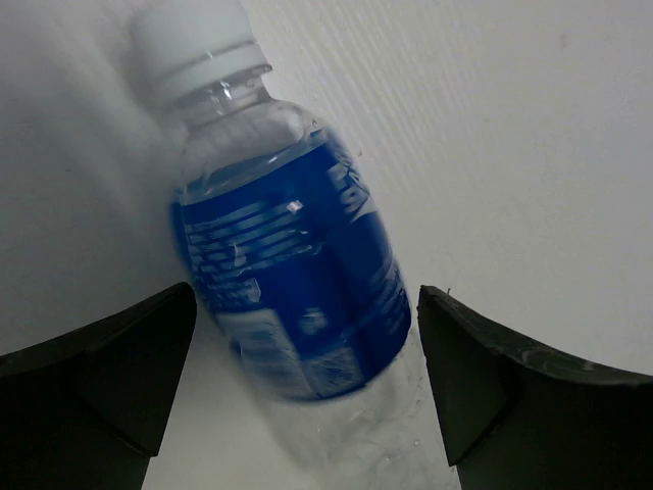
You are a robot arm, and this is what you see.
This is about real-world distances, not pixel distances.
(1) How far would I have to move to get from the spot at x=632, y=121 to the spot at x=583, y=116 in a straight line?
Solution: 4.3 centimeters
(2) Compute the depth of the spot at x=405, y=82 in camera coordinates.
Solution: 17.0 centimeters
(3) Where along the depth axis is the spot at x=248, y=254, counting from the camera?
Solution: 10.1 centimeters
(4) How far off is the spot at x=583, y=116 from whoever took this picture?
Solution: 21.5 centimeters
